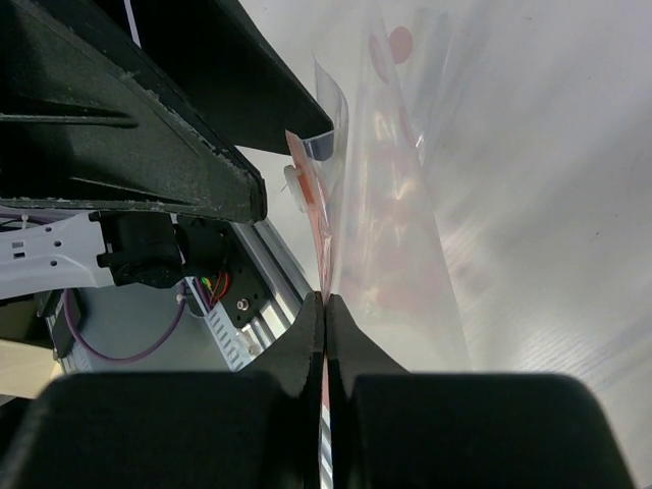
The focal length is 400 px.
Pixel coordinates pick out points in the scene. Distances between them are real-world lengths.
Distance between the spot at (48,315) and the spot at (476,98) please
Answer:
91.4 cm.
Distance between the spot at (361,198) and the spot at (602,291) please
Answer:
20.5 cm.
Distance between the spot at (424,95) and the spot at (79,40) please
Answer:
31.3 cm.
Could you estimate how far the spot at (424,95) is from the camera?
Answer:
35.1 cm.
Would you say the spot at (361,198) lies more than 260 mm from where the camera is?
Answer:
Yes.
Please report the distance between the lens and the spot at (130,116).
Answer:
9.4 cm.
